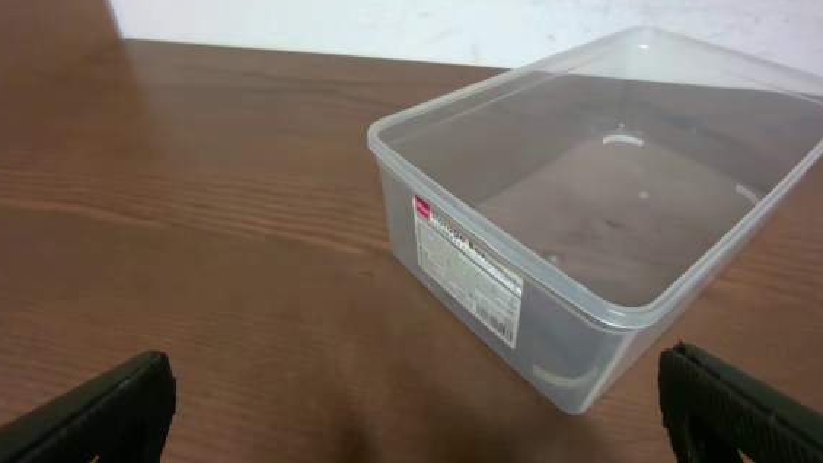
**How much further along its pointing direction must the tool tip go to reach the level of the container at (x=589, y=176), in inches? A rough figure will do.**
Roughly 12 inches

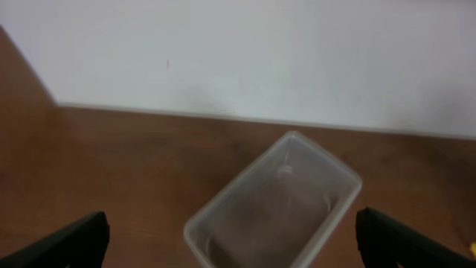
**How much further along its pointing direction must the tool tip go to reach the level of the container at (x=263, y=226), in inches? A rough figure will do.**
Roughly 12 inches

